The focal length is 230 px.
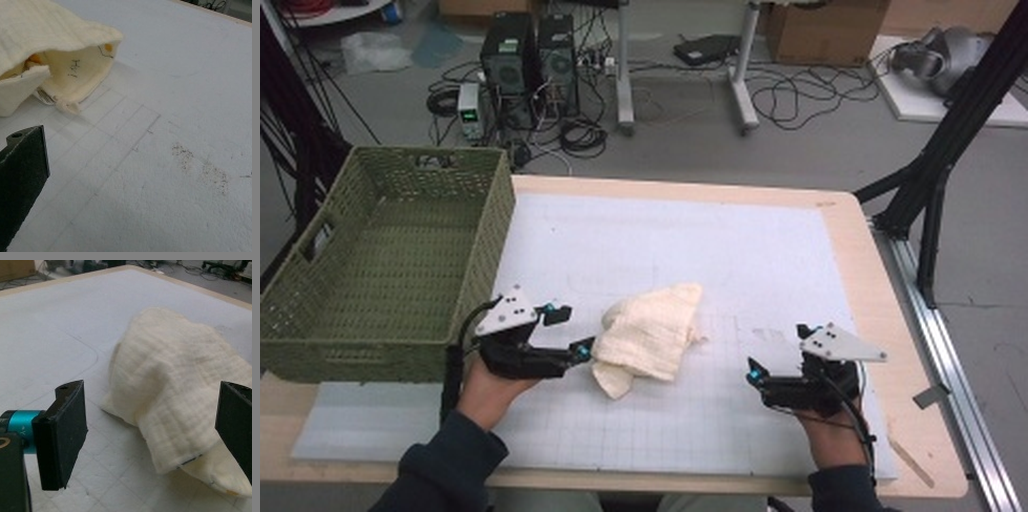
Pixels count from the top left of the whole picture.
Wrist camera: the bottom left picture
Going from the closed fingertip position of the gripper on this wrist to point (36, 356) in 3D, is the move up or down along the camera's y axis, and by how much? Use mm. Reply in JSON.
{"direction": "up", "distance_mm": 40}

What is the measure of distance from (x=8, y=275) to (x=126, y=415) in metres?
2.434

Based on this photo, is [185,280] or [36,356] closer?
[36,356]

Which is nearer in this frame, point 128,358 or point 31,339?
point 128,358

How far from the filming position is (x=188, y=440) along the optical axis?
0.141m

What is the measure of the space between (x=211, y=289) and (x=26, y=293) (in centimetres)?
274.2

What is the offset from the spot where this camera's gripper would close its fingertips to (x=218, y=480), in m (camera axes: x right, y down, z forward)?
(0.049, 0.054, 0.034)

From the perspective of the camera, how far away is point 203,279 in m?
2.906

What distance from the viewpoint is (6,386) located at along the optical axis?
0.218 m

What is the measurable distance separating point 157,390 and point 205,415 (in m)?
0.036

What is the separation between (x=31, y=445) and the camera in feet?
0.245

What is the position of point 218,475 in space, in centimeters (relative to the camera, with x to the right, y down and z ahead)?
(6.1, 5.9, 14.9)

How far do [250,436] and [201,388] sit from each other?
87 mm

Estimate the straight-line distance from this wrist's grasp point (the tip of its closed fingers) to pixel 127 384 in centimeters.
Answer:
5.7

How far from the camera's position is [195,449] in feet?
0.456

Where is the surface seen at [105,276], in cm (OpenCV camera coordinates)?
(-4.5, -24.1, 50.0)

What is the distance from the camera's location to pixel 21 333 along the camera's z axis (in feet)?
0.952

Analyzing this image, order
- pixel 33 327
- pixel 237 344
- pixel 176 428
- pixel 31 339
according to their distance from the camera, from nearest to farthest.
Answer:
pixel 176 428 → pixel 31 339 → pixel 33 327 → pixel 237 344

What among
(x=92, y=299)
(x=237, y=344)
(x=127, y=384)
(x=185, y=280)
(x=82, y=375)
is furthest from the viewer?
(x=185, y=280)

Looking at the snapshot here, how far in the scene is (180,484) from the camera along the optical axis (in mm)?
163

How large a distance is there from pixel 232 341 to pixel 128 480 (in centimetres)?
27.0

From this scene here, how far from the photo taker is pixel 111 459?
0.565 feet

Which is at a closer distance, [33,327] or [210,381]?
[210,381]

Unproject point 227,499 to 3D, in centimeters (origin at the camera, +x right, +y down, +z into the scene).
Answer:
(7.1, 8.0, 15.8)

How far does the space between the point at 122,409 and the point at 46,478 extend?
0.112 metres

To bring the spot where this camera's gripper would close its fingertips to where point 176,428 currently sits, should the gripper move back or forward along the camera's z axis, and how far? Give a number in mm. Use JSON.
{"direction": "forward", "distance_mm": 33}

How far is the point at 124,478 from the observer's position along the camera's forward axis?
162 mm
